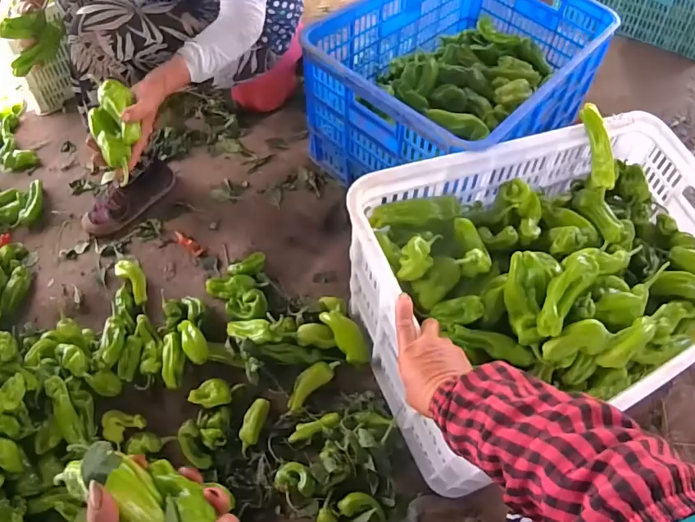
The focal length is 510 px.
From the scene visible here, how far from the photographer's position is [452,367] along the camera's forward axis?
496mm

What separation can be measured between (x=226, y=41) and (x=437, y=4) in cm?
58.9

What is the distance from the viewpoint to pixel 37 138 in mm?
1193

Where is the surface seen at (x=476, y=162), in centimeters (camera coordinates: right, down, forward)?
(18.8, -14.3, 71.2)

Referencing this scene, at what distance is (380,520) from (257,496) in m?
0.20

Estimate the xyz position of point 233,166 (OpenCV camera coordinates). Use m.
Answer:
(-0.263, -0.206, 1.112)

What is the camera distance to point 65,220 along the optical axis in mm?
1067

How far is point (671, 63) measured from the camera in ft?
4.26

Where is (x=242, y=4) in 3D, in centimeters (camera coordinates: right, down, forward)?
(-18.9, -41.5, 74.9)

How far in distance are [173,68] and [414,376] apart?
57.1 centimetres

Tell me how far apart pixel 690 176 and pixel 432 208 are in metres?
0.48

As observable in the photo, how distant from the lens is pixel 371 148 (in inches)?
35.69

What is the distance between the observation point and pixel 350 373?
86.3 centimetres

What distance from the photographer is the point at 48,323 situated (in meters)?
0.93

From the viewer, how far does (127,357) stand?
2.809 feet

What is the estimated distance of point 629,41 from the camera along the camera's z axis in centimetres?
133.6

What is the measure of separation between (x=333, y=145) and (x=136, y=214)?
0.45m

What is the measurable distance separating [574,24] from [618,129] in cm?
40.7
